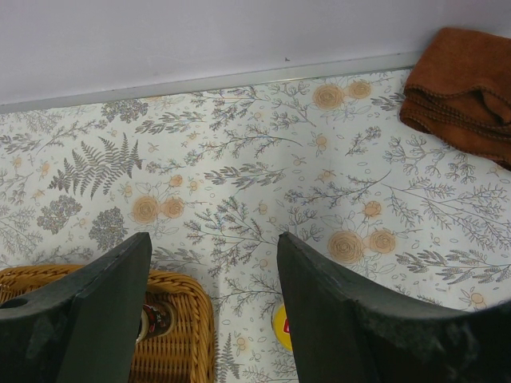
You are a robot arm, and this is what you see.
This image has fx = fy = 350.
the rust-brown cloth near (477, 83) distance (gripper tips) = 38.5 cm
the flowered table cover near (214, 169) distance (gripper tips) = 32.6 cm
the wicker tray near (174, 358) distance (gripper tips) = 30.9 cm
